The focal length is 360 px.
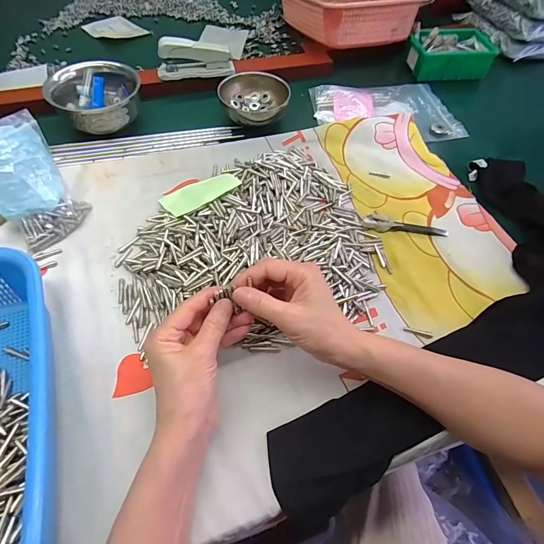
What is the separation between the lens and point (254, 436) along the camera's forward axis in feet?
1.026

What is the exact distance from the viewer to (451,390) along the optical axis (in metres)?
0.284

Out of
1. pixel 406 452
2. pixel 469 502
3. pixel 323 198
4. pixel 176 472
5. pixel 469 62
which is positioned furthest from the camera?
pixel 469 502

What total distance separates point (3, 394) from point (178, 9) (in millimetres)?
792

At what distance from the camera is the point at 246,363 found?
1.145ft

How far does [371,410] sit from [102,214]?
1.243 ft

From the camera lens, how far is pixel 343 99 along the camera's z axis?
57.9cm

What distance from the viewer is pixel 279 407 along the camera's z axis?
1.065 feet

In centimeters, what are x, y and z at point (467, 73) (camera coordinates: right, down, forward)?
(36.5, -37.0, 63.9)

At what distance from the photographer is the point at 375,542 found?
0.475 meters

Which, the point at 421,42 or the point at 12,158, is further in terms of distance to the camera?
the point at 421,42

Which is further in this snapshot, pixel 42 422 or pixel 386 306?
pixel 386 306

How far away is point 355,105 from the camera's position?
0.571 meters

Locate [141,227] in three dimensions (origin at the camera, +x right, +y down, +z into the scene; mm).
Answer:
(-158, -55, 436)

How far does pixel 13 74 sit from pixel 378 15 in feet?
2.042

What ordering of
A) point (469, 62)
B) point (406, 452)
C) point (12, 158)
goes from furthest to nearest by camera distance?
point (469, 62) → point (12, 158) → point (406, 452)

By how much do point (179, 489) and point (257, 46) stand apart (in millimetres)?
738

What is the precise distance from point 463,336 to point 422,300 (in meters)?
0.053

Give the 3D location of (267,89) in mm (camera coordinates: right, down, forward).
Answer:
(-7, -286, 545)

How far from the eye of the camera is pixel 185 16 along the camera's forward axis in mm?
739

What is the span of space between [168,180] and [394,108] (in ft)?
1.290

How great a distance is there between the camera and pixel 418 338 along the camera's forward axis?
366mm
